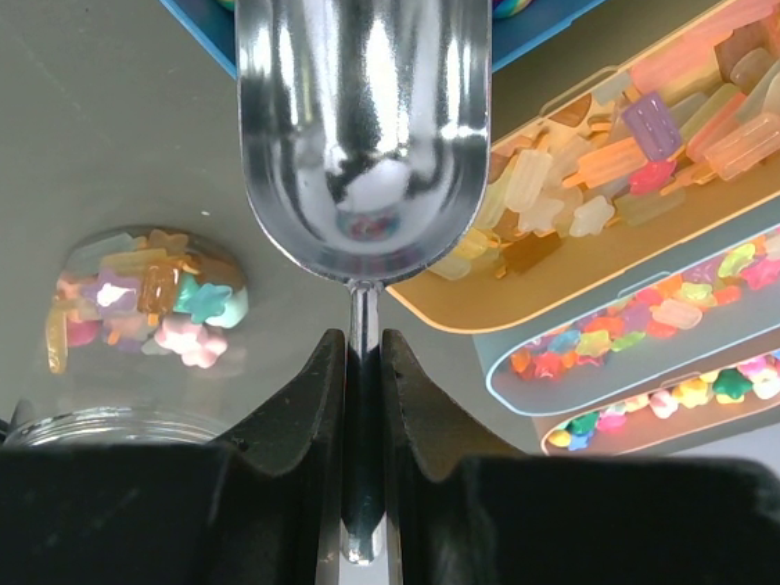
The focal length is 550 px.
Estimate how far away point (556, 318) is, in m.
0.262
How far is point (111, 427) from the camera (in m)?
0.172
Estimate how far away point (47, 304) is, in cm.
25.6
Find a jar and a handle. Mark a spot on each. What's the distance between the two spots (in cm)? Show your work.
Jar: at (108, 358), depth ≈ 23.2 cm
Handle: at (363, 434), depth ≈ 11.3 cm
Difference in the image plane ≈ 11.3 cm
Depth difference = 23.2 − 11.3 = 11.9 cm
Straight-line distance = √(difference in the image plane² + depth difference²) = √(11.3² + 11.9²) = 16.4 cm
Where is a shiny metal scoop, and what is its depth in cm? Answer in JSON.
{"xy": [363, 25], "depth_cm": 10.9}
